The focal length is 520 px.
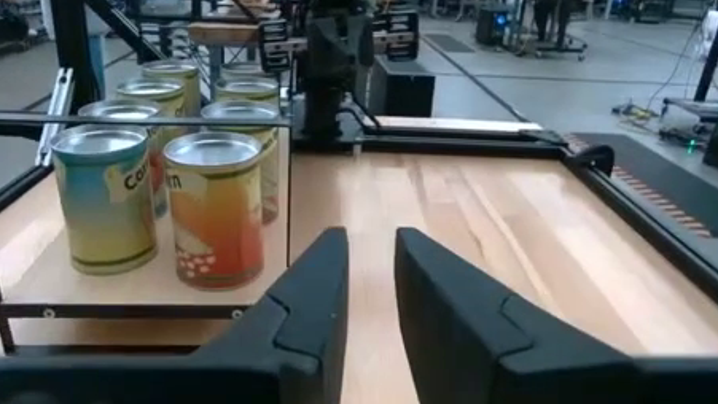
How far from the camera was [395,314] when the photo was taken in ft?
1.434

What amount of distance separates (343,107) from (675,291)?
49.1 centimetres

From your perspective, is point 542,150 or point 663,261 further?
point 542,150

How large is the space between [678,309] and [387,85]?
213.4 cm

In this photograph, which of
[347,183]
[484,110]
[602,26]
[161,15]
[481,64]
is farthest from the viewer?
[602,26]

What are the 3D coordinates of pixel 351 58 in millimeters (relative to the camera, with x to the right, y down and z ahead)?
(-9, -152, 536)

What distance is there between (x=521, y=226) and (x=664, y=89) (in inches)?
180.46

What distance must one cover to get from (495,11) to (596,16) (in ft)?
4.109

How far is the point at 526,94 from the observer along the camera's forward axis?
4.295 metres

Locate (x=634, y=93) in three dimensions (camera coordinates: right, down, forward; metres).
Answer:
(2.285, -0.914, 4.354)

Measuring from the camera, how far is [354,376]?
14.59 inches

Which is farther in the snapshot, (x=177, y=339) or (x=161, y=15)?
(x=161, y=15)

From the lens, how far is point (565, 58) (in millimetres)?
5140

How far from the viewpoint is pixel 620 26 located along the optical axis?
5.472 m

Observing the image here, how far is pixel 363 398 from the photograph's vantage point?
35.4cm

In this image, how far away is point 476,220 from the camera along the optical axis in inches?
23.58

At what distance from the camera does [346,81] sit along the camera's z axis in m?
0.737

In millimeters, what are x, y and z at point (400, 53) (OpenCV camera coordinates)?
(48, -176, 603)

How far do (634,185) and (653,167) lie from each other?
1.327 ft

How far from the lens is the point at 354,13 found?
57.5 cm

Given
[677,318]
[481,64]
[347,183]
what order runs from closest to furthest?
[677,318]
[347,183]
[481,64]

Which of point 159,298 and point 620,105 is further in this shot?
point 620,105

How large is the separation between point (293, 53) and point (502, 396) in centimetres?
56.3
